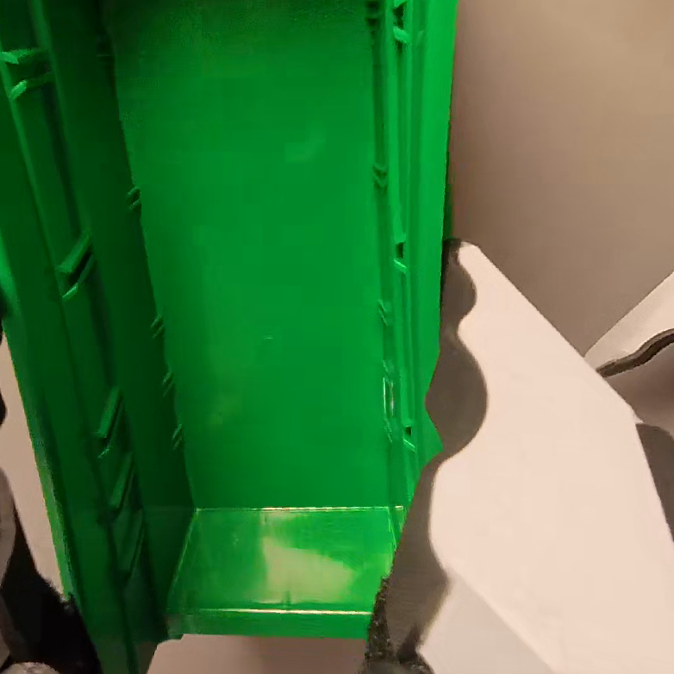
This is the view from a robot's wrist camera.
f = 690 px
Which is further off, the narrow green bin at (240, 207) or pixel (583, 183)? Answer in JSON.
Answer:
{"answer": "pixel (583, 183)"}
Find the distance between pixel (500, 341) and the camera. Use cm. Answer in JSON.
Answer:
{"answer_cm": 10.8}
Depth of pixel (599, 152) minus depth of pixel (11, 184) (cm)? Answer in JSON.
Answer:
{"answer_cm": 16.8}
Looking at this photo, what's the depth of pixel (371, 224) (cm)? Answer in JSON.
Answer:
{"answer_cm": 21.2}
Depth-wise, which is further back, pixel (228, 624) or pixel (614, 202)? Answer in JSON.
Answer:
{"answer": "pixel (614, 202)"}
